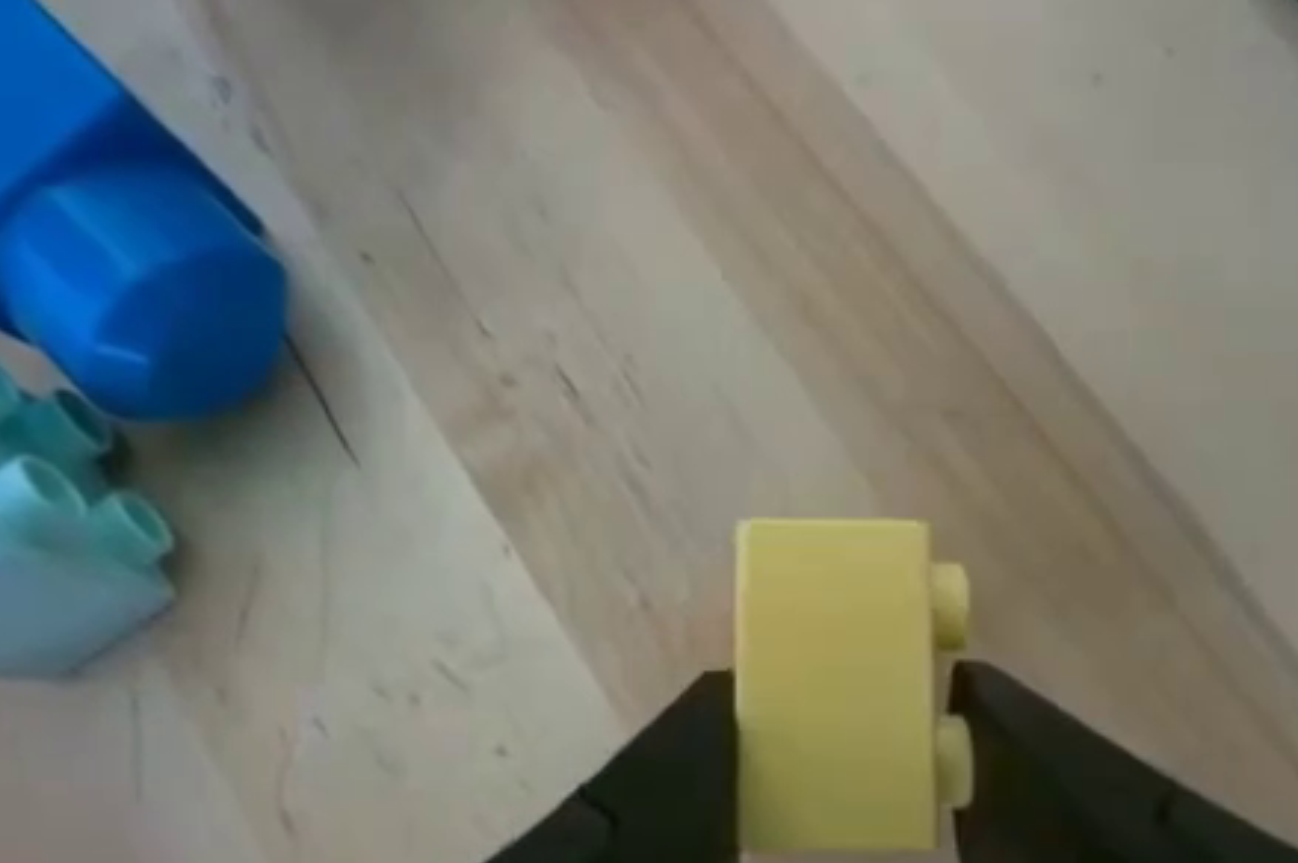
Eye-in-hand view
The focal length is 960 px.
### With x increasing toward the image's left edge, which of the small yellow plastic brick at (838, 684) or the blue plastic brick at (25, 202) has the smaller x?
the small yellow plastic brick

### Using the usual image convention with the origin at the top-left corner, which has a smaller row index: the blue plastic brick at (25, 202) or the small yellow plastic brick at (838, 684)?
the blue plastic brick

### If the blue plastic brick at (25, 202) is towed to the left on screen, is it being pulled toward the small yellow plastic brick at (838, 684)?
no

